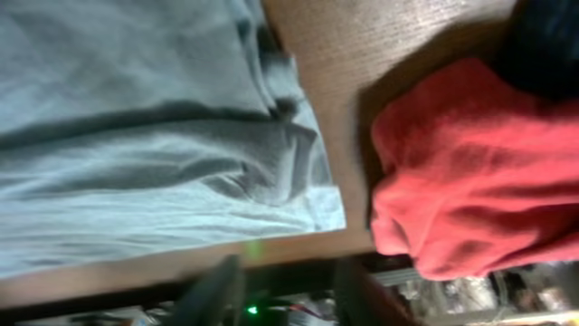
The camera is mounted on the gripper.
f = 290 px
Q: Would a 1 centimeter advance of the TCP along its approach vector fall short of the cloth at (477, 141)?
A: yes
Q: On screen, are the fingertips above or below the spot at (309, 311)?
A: above
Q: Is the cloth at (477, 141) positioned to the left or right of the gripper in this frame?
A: right
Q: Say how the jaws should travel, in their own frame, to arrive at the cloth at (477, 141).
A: 6.6 cm to the right; 3.5 cm up; 2.4 cm forward
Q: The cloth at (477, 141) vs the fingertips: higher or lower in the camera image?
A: higher
